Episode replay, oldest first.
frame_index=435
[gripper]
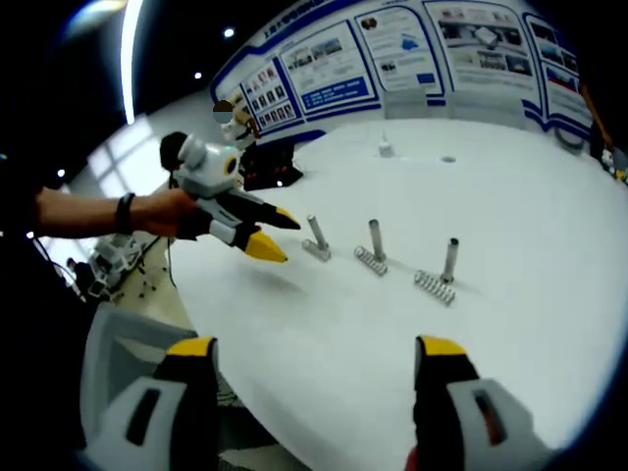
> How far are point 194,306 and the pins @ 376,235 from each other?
32.1 centimetres
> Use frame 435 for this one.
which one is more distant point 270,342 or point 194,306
point 194,306
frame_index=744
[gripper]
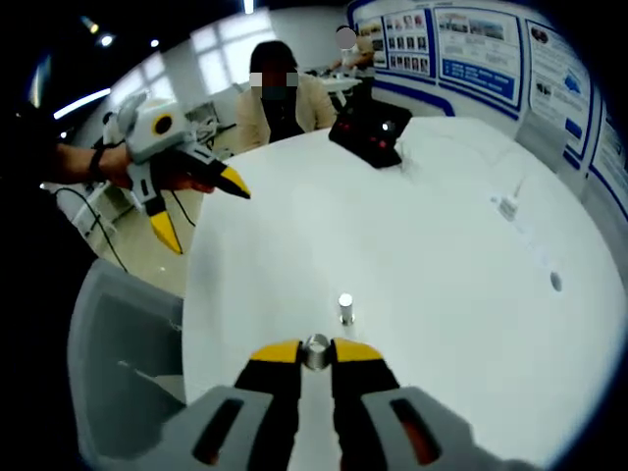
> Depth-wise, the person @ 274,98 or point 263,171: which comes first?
point 263,171
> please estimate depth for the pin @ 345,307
17.6 centimetres
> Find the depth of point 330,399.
16.5 centimetres
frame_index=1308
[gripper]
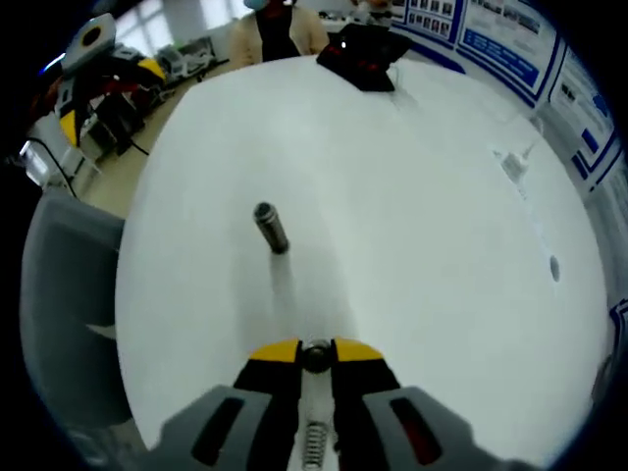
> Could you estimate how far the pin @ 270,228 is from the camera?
12.9 centimetres
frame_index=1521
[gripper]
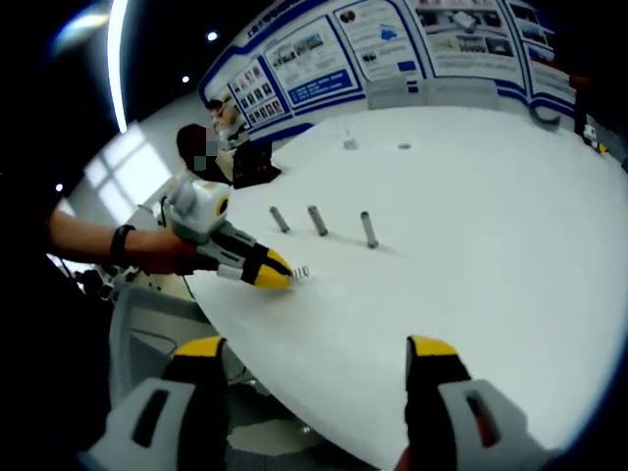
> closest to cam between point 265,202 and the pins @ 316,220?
the pins @ 316,220
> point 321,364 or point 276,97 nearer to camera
point 321,364
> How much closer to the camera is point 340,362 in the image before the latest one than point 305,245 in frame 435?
24.4 centimetres
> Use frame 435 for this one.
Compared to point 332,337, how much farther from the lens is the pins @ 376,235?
3.2 centimetres
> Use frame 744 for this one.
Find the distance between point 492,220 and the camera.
26.9 centimetres
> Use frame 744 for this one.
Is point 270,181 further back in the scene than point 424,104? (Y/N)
N
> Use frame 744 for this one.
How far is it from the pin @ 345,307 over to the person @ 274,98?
79.5 centimetres
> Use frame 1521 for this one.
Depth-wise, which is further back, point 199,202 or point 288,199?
point 288,199
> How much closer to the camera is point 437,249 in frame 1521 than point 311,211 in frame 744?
10.5 centimetres
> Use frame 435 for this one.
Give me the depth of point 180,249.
52.9 centimetres
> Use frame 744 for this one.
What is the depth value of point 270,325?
22.9 centimetres
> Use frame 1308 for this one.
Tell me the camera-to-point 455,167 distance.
20.8 centimetres
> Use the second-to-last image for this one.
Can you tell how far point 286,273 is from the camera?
16.3 centimetres
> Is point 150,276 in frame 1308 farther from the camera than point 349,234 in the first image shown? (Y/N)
N
